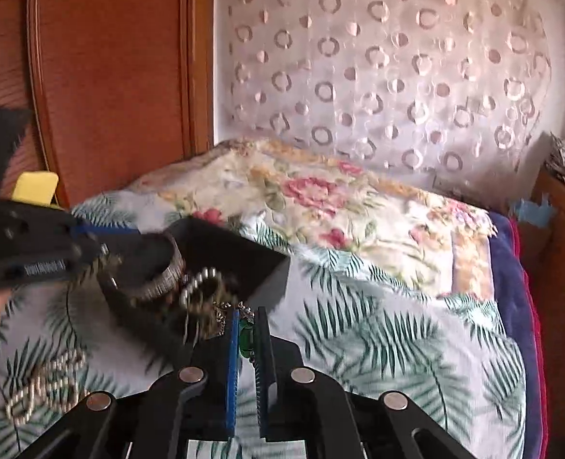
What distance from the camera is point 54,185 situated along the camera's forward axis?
1.844 ft

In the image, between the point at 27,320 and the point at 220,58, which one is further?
the point at 220,58

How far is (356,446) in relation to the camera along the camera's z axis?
0.170 feet

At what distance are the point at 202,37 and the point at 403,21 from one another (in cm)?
139.5

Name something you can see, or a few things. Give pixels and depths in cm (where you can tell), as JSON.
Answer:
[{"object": "pearl necklace", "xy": [47, 389]}, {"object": "wooden wardrobe", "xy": [6, 63]}, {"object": "box", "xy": [243, 251], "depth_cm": 28.8}, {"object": "green pendant", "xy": [245, 340]}, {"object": "bangle", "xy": [168, 278]}, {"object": "silver chain", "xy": [221, 316]}]

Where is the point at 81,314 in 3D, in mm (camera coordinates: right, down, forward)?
(-206, 87, 247)

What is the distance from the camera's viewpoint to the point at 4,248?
110mm

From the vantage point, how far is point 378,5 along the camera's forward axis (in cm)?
141.6

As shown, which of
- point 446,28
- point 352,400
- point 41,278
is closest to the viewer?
point 352,400

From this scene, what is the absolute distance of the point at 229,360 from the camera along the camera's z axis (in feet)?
0.281

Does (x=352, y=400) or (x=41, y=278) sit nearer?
(x=352, y=400)

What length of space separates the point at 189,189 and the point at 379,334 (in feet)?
2.839

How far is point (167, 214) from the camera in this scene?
0.416 meters

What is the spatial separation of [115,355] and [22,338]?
0.120 meters

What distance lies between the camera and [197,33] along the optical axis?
173.8 centimetres

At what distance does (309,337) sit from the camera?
0.856 feet

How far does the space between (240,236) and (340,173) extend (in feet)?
3.615

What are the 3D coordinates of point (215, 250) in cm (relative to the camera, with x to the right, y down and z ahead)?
(-7.0, 2.1, 30.5)
